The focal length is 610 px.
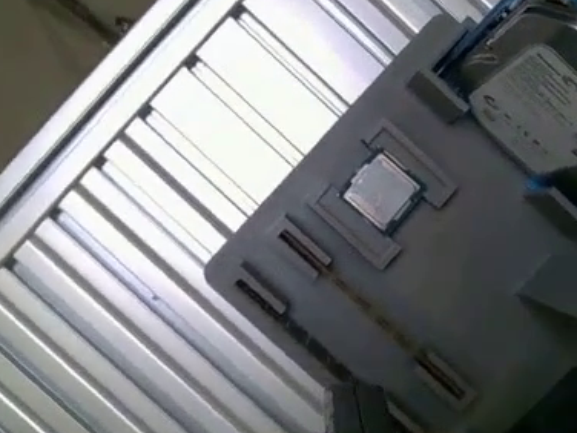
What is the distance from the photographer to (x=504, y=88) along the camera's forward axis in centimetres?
27.8

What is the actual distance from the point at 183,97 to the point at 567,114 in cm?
20.7

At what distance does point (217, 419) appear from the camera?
0.36 m

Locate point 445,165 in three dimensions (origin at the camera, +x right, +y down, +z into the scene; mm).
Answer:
(90, -29, 344)

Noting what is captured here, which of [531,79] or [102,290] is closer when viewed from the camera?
[531,79]

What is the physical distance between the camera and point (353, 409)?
0.14 metres

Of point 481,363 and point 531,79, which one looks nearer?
point 531,79

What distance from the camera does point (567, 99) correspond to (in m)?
0.24

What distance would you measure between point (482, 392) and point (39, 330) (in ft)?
0.86

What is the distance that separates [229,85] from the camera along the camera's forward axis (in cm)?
35.6

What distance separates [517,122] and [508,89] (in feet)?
0.08

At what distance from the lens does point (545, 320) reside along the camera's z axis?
1.130 ft

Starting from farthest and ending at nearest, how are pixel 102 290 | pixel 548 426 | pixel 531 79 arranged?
pixel 102 290
pixel 548 426
pixel 531 79

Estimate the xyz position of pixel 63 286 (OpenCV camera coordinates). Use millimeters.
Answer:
(-132, 41, 360)

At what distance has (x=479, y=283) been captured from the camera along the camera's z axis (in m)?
0.34

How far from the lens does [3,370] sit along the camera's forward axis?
361mm

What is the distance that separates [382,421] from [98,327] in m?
0.26

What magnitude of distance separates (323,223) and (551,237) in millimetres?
133

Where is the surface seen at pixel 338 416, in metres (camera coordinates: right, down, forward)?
(0.012, 0.047, 0.139)

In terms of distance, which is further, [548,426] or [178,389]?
[178,389]

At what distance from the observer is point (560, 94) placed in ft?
0.80

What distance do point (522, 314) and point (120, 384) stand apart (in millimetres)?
240

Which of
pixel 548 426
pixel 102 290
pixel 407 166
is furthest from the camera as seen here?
pixel 102 290
